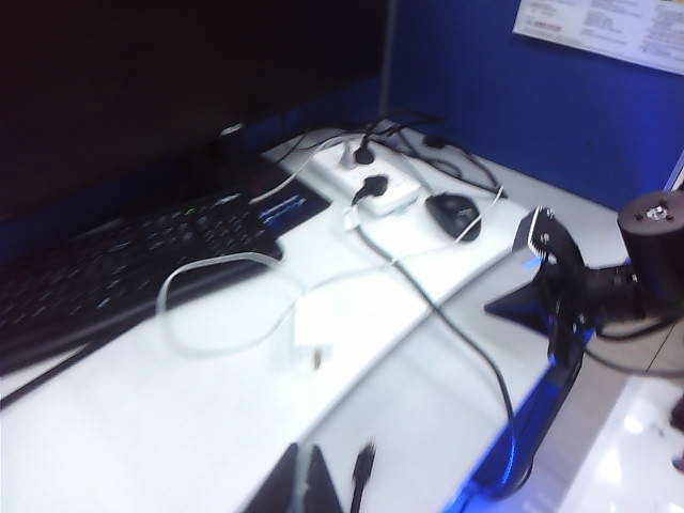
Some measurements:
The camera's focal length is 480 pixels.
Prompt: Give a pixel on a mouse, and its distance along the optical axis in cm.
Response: (455, 215), 70.2 centimeters

